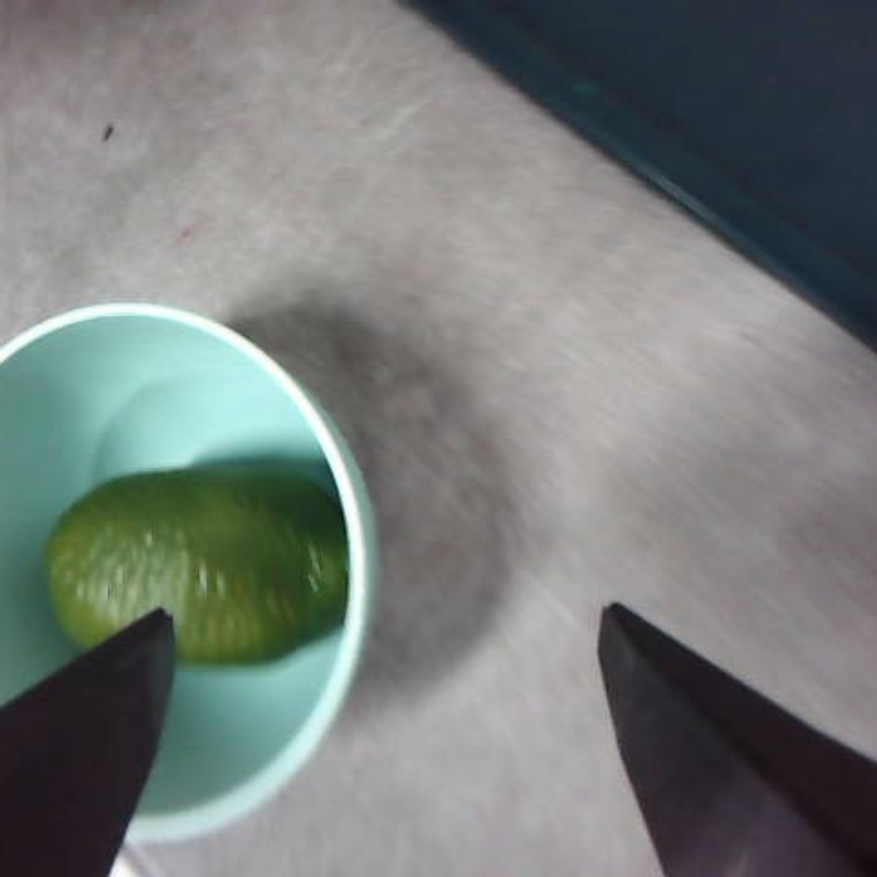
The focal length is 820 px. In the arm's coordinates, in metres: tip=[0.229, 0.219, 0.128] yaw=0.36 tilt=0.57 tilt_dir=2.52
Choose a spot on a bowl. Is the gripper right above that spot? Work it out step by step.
Bowl: at (6, 412)
Where the gripper would land: (512, 582)
Offset right in the image ≈ -0.122 m
Offset up in the image ≈ 0.043 m
Image right, in the arm's axes = (cos(yaw), sin(yaw)) = (cos(0.36), sin(0.36)) = (0.936, 0.352)
Image up, in the arm's axes = (-sin(yaw), cos(yaw)) = (-0.352, 0.936)
Move = offset right × image right + offset up × image up = -0.122 × (0.936, 0.352) + 0.043 × (-0.352, 0.936) = (-0.129, -0.003) m
New position = tip + move = (0.229, 0.219) + (-0.129, -0.003) = (0.100, 0.216) m
Length of the move = √((-0.129)² + (-0.003)²) = 0.129 m
Lined up (within 0.02 m)? 0.129 ≥ 0.02, so no
